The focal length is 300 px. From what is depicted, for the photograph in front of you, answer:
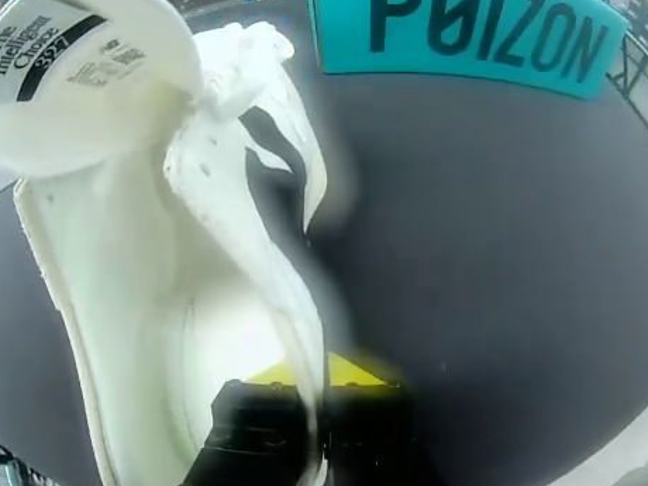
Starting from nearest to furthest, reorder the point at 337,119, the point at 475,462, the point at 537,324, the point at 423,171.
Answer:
the point at 475,462 < the point at 537,324 < the point at 423,171 < the point at 337,119

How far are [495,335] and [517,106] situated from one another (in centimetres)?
24.9

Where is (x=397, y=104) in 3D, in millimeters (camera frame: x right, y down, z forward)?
(69, -128, 249)

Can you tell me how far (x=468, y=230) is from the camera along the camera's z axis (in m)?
0.194

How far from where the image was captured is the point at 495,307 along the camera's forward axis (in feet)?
0.557

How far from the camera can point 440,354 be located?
16.1cm

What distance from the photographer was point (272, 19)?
35.4cm

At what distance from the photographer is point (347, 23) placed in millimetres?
218

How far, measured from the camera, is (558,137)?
232 millimetres

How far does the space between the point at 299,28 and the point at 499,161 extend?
12.15 inches

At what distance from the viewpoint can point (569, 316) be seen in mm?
161

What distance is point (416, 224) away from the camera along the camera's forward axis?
0.647 feet

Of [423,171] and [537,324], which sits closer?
[537,324]

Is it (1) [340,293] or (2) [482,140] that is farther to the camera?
(2) [482,140]

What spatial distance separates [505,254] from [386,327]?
102 mm

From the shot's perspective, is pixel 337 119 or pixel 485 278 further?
pixel 337 119

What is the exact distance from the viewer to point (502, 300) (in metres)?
0.171

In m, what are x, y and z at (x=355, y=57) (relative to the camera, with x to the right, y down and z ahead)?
(0.032, -0.185, 0.254)

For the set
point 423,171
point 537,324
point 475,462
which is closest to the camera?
point 475,462

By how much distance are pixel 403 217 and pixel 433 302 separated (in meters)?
0.061

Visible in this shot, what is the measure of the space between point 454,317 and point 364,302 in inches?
2.32

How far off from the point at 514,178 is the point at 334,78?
0.198m

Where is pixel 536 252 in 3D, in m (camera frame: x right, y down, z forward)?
(0.160, 0.007, 0.183)
